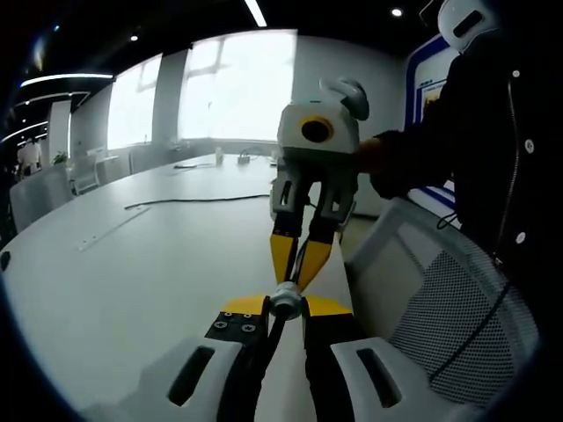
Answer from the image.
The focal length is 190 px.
viewer distance to the spot at pixel <340, 164> (metres) ... 0.177
the spot at pixel <427, 258> depth estimate (metres) ... 0.195
est. distance the spot at pixel <267, 190> to the spot at pixel <330, 119> (metres) ... 0.653
the spot at pixel <296, 237> range from camera (metres) ... 0.164
range to the spot at pixel <333, 172> (metres) ... 0.176
the spot at pixel <330, 119> depth (metres) ... 0.132
the spot at pixel <427, 258> to the spot at pixel <333, 172> dist (metres) ... 0.181
